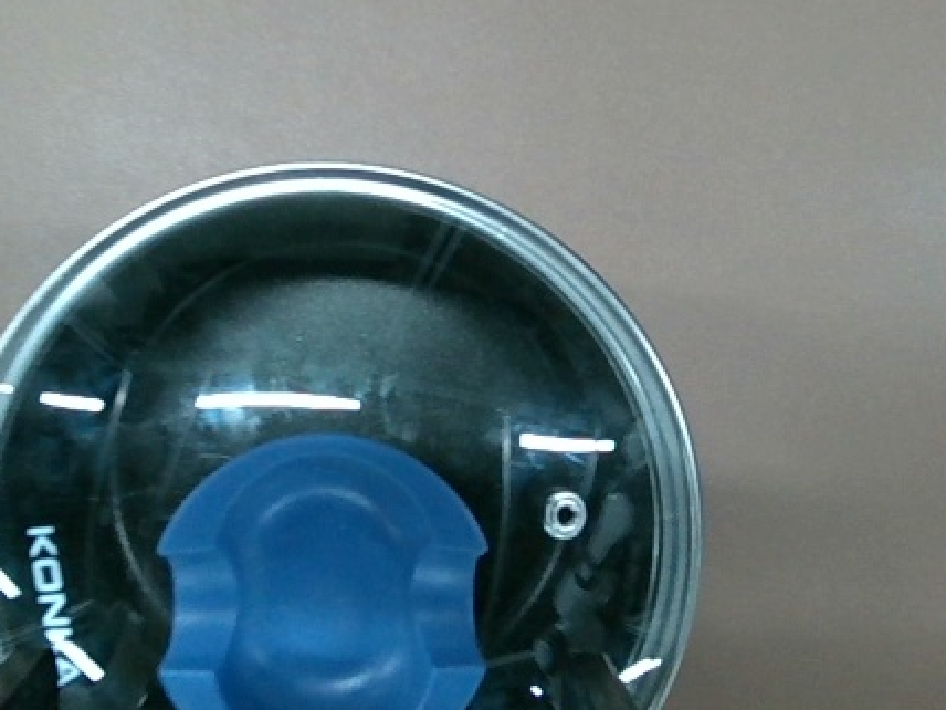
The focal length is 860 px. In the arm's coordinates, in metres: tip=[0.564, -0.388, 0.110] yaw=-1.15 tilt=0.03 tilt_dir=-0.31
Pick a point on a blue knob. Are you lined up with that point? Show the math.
Blue knob: pixel (323, 660)
Where the gripper would land: (313, 667)
Gap right in the image: about 0.002 m
Gap up in the image: about 0.007 m
Image right, in the arm's axes = (cos(yaw), sin(yaw)) = (cos(-1.15), sin(-1.15)) = (0.408, -0.913)
Image up, in the arm's axes = (-sin(yaw), cos(yaw)) = (0.913, 0.408)
Move = gap right * image right + gap up * image up = 0.002 * (0.408, -0.913) + 0.007 * (0.913, 0.408) = (0.007, 0.001) m
Goal = tip + move = (0.564, -0.388) + (0.007, 0.001) = (0.571, -0.387) m
Distance to move = sqrt(0.007^2 + 0.001^2) = 0.007 m
Lined up (within 0.02 m)? 0.007 < 0.02, so yes
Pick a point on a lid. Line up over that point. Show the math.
Lid: pixel (343, 306)
Where the gripper would land: (313, 667)
Gap right in the image: about 0.006 m
Gap up in the image: about 0.068 m
Image right, in the arm's axes = (cos(yaw), sin(yaw)) = (cos(-1.15), sin(-1.15)) = (0.408, -0.913)
Image up, in the arm's axes = (-sin(yaw), cos(yaw)) = (0.913, 0.408)
Move = gap right * image right + gap up * image up = 0.006 * (0.408, -0.913) + 0.068 * (0.913, 0.408) = (0.065, 0.022) m
Goal = tip + move = (0.564, -0.388) + (0.065, 0.022) = (0.629, -0.366) m
Distance to move = sqrt(0.065^2 + 0.022^2) = 0.069 m
Lined up to begin with (within 0.02 m)? 0.069 >= 0.02, so no
